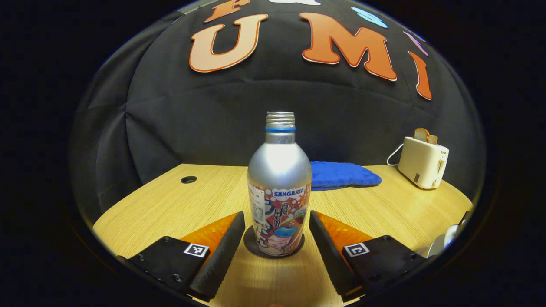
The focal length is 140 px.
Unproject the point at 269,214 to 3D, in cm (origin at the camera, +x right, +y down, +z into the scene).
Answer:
(-0.3, 5.9, 10.8)

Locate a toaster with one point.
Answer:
[422,161]

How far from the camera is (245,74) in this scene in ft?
1.097

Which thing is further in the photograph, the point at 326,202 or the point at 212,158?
the point at 212,158

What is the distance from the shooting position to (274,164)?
103mm

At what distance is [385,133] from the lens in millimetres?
379

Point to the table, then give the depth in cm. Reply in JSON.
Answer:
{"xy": [170, 206], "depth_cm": 22.5}

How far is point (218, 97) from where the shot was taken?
1.191 ft

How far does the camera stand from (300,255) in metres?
0.137

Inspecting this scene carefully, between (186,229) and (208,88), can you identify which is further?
(208,88)

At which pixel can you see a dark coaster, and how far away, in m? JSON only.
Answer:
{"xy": [253, 247], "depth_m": 0.142}

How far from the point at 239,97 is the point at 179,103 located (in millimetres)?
214

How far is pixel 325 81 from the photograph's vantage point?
32.9 cm

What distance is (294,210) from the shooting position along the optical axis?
0.107m

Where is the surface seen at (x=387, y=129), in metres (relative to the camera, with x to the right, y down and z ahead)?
(0.417, -0.104, 0.370)

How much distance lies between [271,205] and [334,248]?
6.6 cm

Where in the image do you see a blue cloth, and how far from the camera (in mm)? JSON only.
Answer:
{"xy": [341, 174], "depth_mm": 321}

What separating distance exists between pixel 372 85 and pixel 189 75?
1.947ft

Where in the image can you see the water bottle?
(280, 188)

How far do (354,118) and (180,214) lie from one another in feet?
1.771

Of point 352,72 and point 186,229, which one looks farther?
point 352,72

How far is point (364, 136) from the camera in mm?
395
